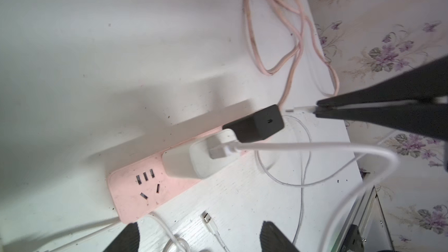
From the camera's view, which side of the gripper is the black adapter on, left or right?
Right.
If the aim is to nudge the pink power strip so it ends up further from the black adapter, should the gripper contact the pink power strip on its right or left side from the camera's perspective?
Right.
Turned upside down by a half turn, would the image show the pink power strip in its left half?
No.
